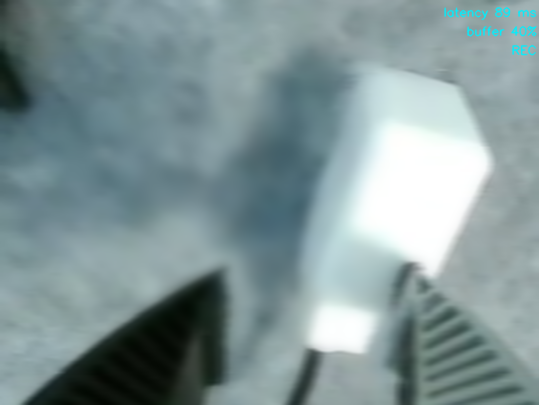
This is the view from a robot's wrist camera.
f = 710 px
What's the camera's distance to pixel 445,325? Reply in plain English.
Pixel 445,325 appears at a camera distance of 11.1 centimetres.
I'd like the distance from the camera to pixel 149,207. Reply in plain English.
The distance between the lens and pixel 149,207 is 15.7 centimetres.
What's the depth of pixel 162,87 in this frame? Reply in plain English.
The distance between the lens and pixel 162,87 is 14.4 centimetres.
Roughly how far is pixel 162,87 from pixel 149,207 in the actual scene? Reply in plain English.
Going straight from pixel 162,87 to pixel 149,207 covers 2.8 centimetres.
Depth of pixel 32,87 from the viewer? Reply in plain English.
Measured from the camera, pixel 32,87 is 14.2 centimetres away.
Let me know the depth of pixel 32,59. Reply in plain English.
The image puts pixel 32,59 at a depth of 13.9 centimetres.
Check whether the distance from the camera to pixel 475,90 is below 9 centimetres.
no
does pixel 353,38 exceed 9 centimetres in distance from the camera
yes
